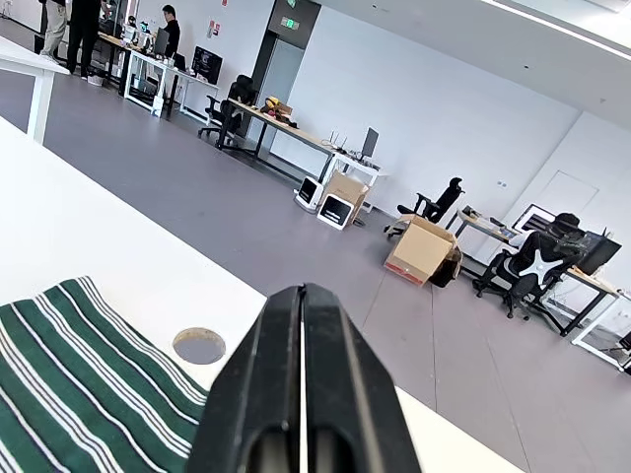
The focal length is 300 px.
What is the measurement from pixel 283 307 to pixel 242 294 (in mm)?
319

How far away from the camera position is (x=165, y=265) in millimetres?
369

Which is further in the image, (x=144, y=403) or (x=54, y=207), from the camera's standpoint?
(x=54, y=207)

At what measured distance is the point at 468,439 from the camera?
33.6 cm

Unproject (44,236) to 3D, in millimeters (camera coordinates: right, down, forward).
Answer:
(-300, -23, 333)

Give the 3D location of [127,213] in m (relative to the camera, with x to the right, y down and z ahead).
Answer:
(-0.265, -0.062, 0.426)

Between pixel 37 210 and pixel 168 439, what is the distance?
1.096ft

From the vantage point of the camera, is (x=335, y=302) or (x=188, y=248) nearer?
(x=335, y=302)

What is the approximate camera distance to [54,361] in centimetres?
22.6

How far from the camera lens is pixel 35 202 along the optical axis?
14.73 inches

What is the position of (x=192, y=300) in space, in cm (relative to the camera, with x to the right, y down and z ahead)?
(-13.8, 4.9, 34.0)

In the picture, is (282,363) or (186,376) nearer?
(282,363)

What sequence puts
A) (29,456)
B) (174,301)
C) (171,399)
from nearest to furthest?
(29,456) → (171,399) → (174,301)

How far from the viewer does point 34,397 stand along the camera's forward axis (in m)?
0.201

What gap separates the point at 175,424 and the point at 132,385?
46 millimetres

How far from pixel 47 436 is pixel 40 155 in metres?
0.478

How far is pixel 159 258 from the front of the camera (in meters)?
0.375

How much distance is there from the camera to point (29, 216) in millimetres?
349

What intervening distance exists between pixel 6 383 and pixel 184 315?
0.140 metres

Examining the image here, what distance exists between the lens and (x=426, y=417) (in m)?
0.336

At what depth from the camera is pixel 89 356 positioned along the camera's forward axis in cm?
23.8

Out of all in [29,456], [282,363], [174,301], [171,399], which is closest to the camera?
[282,363]

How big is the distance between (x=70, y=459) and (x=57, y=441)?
0.050 feet
